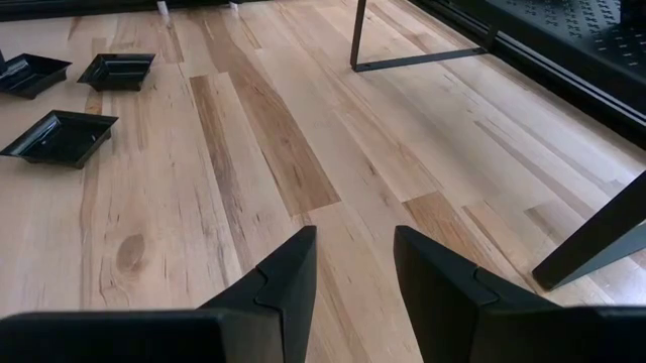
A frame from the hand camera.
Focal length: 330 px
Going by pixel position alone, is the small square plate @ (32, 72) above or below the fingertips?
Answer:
Above
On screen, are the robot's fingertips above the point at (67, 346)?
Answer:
Yes
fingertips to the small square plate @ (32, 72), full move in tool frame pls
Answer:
Left: 33.4 centimeters, up: 4.7 centimeters, forward: 27.4 centimeters
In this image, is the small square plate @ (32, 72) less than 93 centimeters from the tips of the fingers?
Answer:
Yes
